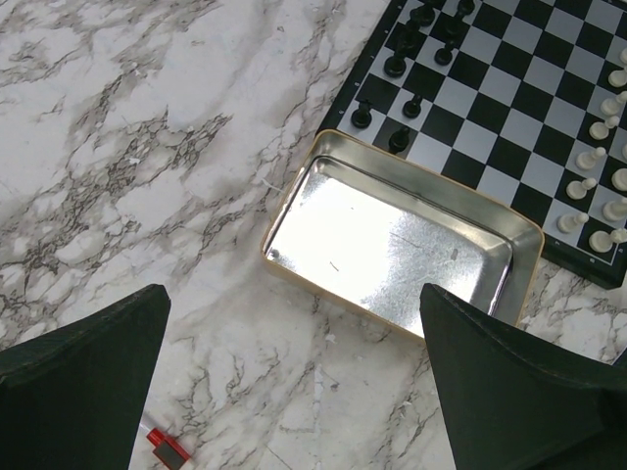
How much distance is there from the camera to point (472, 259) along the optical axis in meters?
0.357

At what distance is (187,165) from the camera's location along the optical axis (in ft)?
1.196

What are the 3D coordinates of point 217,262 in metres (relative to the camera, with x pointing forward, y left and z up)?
(0.345, 0.078, -0.023)

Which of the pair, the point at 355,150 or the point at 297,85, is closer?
the point at 355,150

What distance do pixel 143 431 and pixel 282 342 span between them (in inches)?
4.74

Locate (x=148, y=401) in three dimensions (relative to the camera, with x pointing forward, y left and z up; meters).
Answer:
(0.315, 0.124, -0.126)

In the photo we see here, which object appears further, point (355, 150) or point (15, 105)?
point (15, 105)

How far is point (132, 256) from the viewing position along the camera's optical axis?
342 millimetres

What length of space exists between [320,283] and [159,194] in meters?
0.155

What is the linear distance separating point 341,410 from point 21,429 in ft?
0.917

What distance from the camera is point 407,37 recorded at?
1.272ft

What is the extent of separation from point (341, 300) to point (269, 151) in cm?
14.8

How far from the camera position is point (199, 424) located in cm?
31.4

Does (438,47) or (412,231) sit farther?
(438,47)

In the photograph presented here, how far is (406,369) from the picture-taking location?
0.334m

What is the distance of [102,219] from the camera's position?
34.8cm

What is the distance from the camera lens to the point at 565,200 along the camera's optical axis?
0.361m

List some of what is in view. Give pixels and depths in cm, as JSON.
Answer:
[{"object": "board", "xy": [521, 117], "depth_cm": 37.8}, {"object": "gold tin", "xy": [384, 245], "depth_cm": 35.5}]
